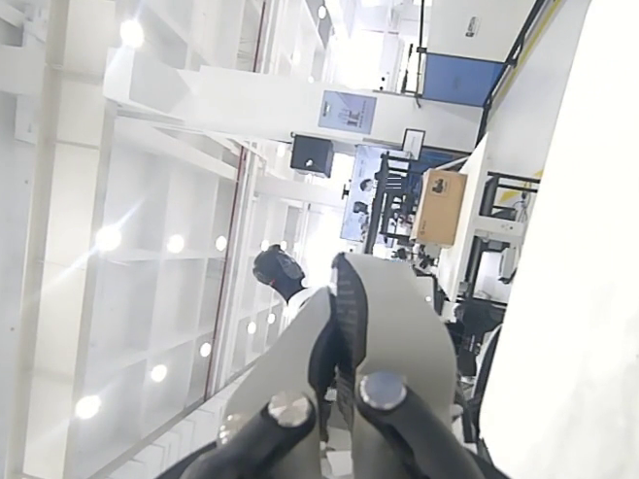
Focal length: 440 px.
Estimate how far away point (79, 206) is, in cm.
352.6
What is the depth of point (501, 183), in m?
2.252
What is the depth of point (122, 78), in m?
3.603
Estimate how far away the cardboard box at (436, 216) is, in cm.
159.8
